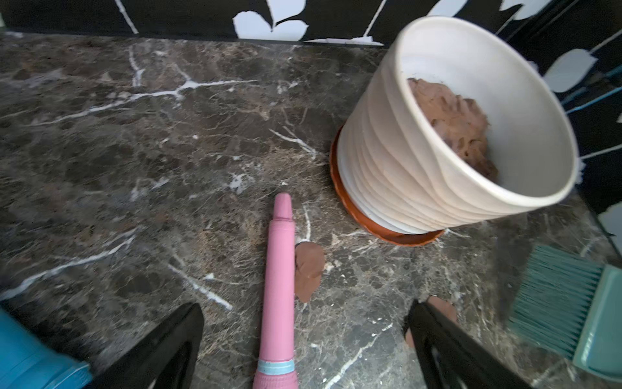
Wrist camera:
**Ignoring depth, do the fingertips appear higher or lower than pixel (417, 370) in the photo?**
higher

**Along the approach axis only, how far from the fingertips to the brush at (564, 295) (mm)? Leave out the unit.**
131

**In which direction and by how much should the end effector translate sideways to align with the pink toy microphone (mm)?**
28 to the left

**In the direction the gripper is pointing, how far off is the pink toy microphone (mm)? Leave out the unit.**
44

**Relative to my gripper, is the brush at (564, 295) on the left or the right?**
right

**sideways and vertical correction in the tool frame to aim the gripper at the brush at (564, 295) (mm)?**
337 to the right, 156 down

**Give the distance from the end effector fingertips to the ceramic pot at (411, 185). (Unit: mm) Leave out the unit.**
157

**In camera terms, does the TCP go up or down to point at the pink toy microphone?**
down

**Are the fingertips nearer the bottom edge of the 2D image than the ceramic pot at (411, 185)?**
yes

